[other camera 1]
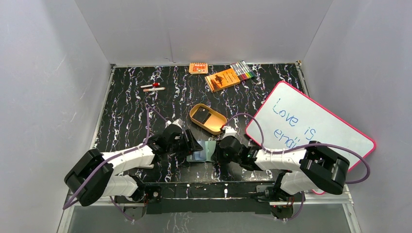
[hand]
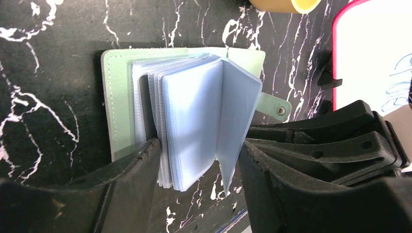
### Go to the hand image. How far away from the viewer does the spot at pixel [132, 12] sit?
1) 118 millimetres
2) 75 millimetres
1

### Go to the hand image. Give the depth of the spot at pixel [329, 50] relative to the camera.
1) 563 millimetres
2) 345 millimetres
2

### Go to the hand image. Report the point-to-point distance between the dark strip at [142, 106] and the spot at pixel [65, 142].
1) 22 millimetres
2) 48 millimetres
2

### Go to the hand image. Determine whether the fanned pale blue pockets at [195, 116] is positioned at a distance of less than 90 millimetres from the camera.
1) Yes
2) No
2

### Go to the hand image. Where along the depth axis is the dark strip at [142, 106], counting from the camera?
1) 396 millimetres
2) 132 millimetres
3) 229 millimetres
2

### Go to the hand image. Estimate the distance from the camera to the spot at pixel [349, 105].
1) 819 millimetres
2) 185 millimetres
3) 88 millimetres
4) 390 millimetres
2

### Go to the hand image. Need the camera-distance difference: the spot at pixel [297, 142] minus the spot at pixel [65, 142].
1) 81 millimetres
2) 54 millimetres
1

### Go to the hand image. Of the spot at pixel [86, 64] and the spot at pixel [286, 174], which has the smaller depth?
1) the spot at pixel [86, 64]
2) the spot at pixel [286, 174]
2

